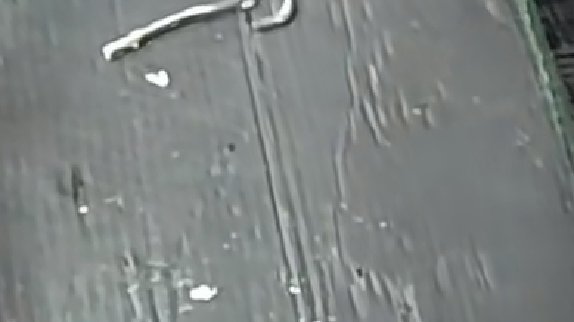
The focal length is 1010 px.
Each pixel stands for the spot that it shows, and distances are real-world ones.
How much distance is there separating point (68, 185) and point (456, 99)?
0.092m

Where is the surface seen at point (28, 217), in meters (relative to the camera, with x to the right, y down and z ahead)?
(-0.057, 0.013, 0.224)

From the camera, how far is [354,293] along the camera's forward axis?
0.708 ft

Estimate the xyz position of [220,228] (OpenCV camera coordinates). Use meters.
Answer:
(-0.015, 0.015, 0.223)

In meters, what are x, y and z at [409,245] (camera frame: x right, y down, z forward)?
(0.027, 0.019, 0.220)

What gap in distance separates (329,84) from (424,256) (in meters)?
0.049

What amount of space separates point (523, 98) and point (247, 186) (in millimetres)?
70

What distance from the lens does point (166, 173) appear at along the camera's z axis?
0.754 feet

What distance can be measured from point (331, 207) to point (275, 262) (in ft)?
0.060

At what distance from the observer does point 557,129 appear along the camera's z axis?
0.790ft

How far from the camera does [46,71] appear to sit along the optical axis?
0.243m

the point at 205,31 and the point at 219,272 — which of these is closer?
the point at 219,272

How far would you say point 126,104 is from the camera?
238 millimetres

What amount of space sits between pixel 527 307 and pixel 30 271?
0.349 feet

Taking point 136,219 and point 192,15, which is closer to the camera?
point 136,219

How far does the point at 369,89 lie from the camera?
242 millimetres

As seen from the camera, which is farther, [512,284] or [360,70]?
[360,70]

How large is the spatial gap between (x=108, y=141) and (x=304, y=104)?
0.152 ft

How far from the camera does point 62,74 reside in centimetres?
24.2

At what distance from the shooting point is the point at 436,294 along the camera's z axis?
215mm

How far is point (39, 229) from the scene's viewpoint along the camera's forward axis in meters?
0.222
